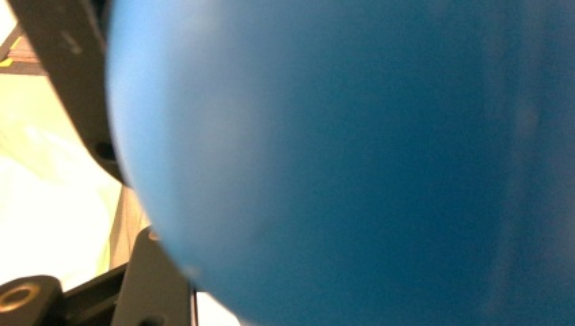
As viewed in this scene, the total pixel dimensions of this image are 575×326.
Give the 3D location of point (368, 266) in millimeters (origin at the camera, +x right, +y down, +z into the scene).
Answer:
(14, 18, 52)

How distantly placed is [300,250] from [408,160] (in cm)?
2.4

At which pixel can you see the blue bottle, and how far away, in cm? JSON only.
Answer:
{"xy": [373, 163], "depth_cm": 4.8}

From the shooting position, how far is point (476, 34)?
0.147ft

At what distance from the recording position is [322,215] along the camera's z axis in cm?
5.1

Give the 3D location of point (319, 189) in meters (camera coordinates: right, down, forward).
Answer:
(0.006, 0.004, 0.050)

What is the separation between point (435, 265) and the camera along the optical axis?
51mm

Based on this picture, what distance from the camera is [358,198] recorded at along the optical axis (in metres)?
0.05

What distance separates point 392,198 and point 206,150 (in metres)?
0.03

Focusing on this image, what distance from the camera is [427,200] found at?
4.8 centimetres

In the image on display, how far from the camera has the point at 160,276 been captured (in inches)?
2.92

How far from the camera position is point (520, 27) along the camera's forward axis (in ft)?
0.14

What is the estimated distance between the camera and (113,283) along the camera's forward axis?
0.08 m
